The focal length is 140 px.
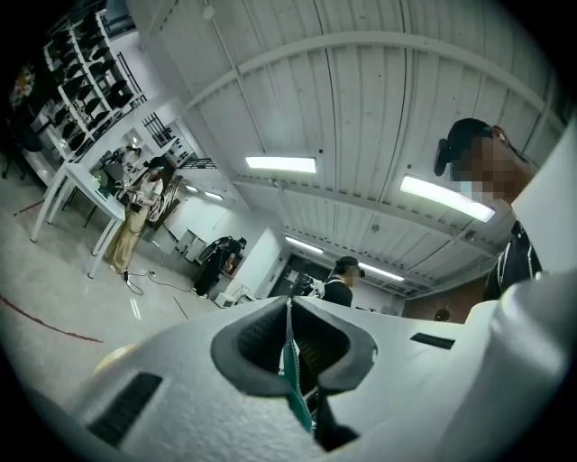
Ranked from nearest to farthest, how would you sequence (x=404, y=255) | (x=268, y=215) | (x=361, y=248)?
(x=404, y=255) < (x=361, y=248) < (x=268, y=215)

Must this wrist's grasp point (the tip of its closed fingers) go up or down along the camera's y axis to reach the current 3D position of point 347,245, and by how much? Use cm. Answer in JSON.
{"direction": "down", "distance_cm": 40.5}

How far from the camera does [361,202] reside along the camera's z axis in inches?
81.14

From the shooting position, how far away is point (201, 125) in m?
2.233

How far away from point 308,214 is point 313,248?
1.049 metres

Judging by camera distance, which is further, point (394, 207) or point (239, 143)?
point (239, 143)

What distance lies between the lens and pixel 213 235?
4170 mm

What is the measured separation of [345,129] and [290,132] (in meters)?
0.801

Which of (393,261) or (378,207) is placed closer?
(378,207)

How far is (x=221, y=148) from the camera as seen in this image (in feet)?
9.147

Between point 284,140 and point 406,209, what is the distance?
7.321 ft

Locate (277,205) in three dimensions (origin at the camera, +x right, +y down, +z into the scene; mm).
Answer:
(-321, -684, 3770)

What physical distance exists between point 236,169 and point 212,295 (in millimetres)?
3172

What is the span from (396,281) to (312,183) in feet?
13.540

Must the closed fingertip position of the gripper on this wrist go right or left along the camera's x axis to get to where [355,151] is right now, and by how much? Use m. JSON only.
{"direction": "right", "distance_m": 0.870}

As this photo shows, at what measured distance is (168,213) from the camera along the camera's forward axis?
12.143 ft

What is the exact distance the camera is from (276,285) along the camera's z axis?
495.7cm

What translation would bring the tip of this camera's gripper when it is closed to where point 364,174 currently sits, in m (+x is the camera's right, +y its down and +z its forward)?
(1.090, -0.850, 1.635)

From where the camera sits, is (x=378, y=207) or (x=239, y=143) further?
(x=239, y=143)

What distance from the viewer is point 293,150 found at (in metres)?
2.028

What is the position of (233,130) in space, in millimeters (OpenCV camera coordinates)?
(-1050, -1909, 2176)

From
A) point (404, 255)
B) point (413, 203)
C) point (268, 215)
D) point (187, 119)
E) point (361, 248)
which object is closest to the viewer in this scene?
point (413, 203)

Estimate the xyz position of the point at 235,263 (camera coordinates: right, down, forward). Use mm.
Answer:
(-1387, 877, 3390)

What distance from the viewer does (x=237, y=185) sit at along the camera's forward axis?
3644 mm

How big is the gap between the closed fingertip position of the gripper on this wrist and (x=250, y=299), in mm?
4120

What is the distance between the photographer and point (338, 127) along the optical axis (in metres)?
1.399

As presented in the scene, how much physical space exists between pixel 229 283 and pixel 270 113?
3.625 meters
